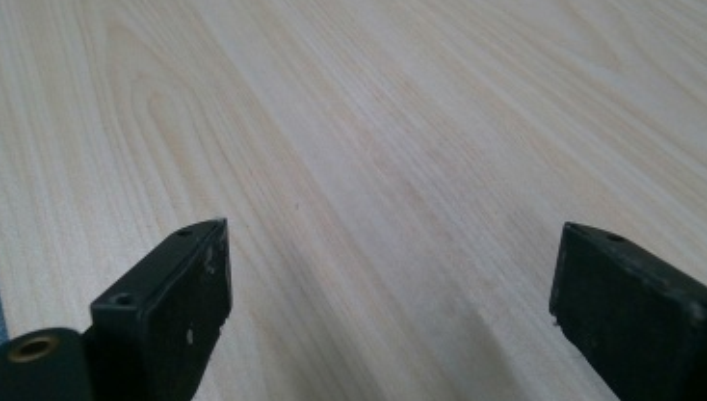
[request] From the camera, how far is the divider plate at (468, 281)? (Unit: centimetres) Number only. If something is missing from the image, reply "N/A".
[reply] N/A
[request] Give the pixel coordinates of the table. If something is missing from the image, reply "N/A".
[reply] (405, 124)
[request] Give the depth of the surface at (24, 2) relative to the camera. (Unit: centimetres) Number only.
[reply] 19.4
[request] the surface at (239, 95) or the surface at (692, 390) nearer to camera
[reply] surface at (692, 390)
